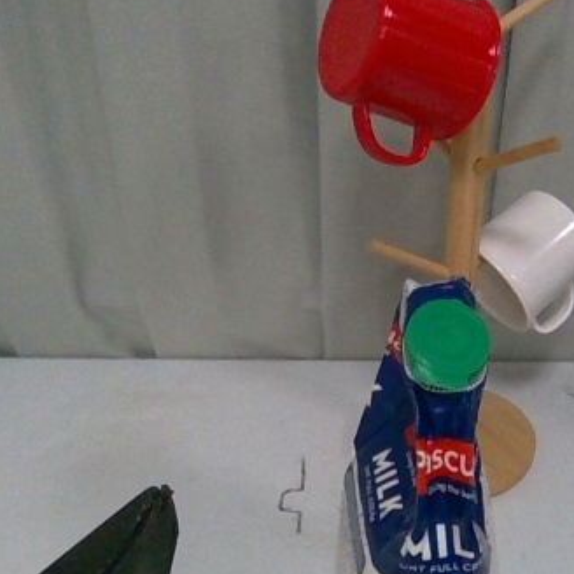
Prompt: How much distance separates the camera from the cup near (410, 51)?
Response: around 32.4 cm

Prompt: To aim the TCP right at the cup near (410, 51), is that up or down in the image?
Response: up

